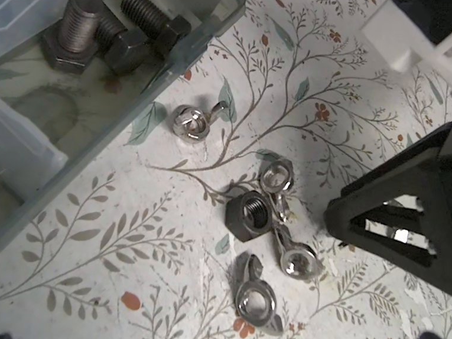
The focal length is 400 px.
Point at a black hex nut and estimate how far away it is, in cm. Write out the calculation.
Position in the image: (247, 209)
Opposite edges: (226, 226), (268, 206)
Size in the image = sqrt((268 - 226)**2 + (226 - 206)**2) = 47 px
Actual size ~ 2.7 cm
Depth = focal length * actual size / size in the image = 400 * 2.7 / 47 = 23.0 cm
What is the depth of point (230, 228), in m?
0.22
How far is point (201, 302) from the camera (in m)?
0.20
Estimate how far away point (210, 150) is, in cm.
23.6
